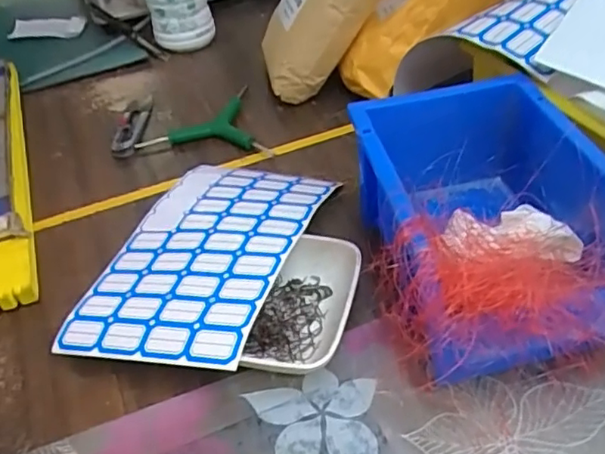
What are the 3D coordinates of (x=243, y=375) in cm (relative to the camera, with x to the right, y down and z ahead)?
(-3.2, 8.2, 32.2)

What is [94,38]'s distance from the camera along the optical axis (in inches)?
27.80

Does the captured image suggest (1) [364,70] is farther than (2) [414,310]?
Yes

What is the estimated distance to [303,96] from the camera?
0.538m

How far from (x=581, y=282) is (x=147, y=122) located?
41.3cm

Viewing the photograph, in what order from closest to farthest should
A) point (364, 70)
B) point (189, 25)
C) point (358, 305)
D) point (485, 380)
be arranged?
1. point (485, 380)
2. point (358, 305)
3. point (364, 70)
4. point (189, 25)

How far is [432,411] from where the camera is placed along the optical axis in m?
0.294

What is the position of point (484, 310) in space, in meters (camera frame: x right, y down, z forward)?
(0.080, 0.036, 0.253)

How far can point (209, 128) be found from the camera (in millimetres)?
516

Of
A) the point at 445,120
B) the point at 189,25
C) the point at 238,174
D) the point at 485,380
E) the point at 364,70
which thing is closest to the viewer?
the point at 485,380

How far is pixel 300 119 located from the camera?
548 mm

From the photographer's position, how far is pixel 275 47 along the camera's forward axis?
1.762ft

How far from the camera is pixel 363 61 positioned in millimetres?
508

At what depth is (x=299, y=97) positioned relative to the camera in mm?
537

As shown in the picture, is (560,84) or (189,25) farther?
(189,25)

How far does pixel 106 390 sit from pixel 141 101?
13.01 inches

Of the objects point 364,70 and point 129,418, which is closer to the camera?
point 129,418

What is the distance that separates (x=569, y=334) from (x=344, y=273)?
139 millimetres

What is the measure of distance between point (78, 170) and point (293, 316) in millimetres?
258

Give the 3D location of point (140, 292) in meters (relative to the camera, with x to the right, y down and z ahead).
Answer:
(-0.096, 0.039, 0.354)

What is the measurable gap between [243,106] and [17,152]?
0.646 ft

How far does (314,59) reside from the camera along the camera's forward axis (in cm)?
51.0

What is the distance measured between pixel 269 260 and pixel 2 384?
6.50 inches
